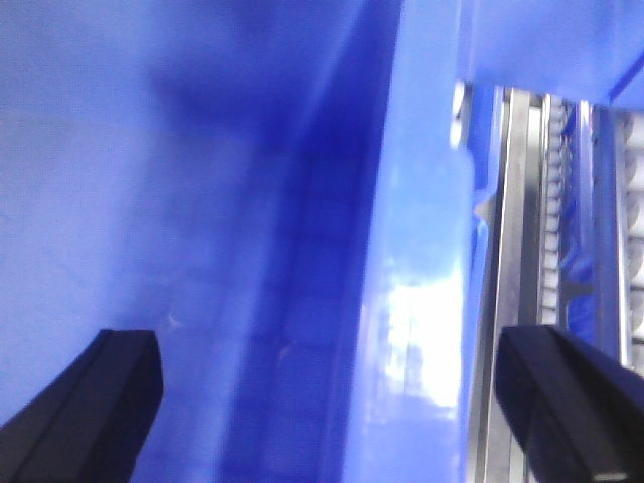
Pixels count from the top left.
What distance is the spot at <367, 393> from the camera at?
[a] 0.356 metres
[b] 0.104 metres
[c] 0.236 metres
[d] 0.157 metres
b

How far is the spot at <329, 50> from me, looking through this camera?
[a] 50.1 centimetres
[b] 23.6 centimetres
b

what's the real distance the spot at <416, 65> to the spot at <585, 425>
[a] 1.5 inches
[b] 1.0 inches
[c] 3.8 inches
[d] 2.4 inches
c

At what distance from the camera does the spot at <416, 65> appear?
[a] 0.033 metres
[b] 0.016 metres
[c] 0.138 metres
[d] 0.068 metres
c

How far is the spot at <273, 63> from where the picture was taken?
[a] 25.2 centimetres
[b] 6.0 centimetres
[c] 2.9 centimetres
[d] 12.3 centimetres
a

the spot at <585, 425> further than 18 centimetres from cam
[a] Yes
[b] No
b

